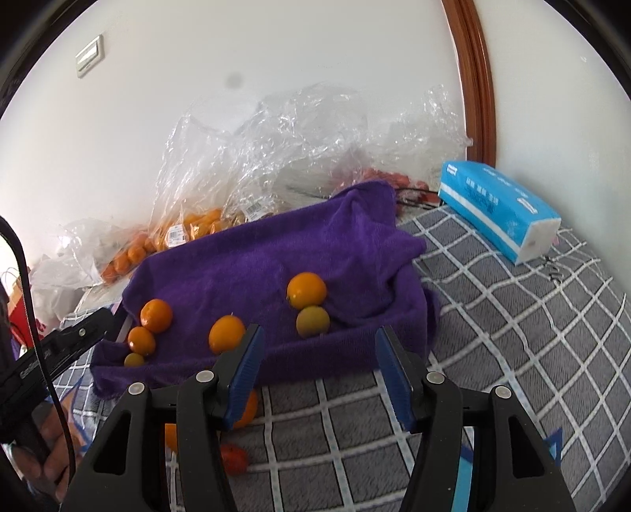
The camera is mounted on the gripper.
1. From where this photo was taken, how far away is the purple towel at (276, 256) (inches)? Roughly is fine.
11 in
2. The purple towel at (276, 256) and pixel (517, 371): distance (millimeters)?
273 mm
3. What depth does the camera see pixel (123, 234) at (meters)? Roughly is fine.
0.35 m
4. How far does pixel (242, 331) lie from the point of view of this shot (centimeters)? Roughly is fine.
19 cm
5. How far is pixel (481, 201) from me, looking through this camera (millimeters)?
222 mm
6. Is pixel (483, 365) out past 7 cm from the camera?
yep
